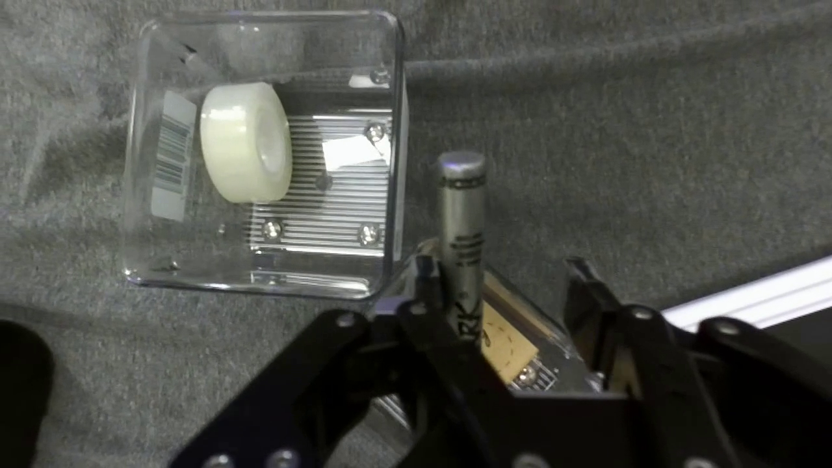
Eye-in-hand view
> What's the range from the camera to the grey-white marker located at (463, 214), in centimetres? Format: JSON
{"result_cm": 14.4}
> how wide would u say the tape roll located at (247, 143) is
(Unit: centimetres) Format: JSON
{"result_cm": 3.8}
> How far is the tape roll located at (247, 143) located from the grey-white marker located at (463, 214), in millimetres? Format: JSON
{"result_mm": 107}
